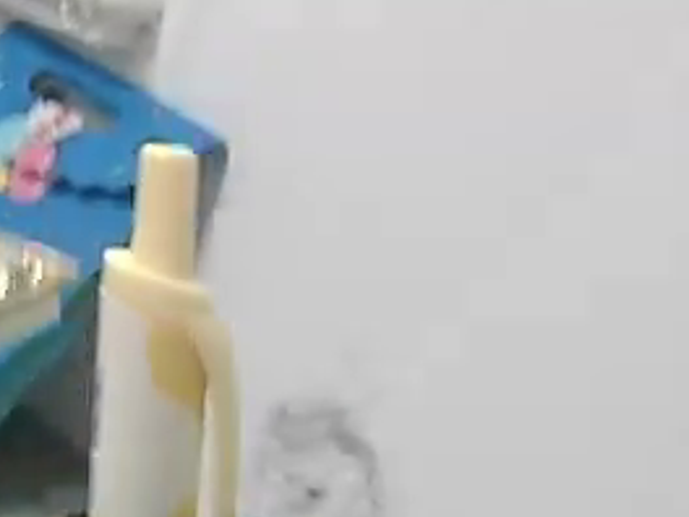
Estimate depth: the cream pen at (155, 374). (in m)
Approximately 0.106 meters
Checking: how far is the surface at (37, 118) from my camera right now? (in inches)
Approximately 25.4 inches
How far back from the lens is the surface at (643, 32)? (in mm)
Approximately 492 millimeters
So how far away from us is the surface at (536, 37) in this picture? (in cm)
Approximately 51.9 centimeters
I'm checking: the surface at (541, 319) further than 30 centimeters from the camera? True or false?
True
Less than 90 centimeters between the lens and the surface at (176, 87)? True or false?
True
